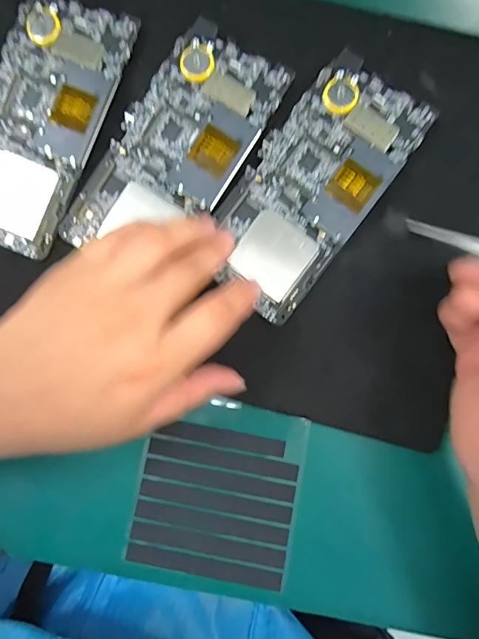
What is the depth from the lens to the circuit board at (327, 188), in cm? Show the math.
Edges: (376, 75), (223, 279)
True size parallel to the image plane: about 15.1 cm
Size in pixels = sqrt((376 - 223)^2 + (279 - 75)^2) = 255 px
Focal length: about 410 px
Depth = focal length * true size / size in pixels = 410 * 15.1 / 255 = 24.3 cm
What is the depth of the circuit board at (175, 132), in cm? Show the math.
Edges: (215, 24), (75, 246)
True size parallel to the image plane: about 15.7 cm
Size in pixels = sqrt((215 - 75)^2 + (246 - 24)^2) = 262 px
Depth = focal length * true size / size in pixels = 410 * 15.7 / 262 = 24.6 cm
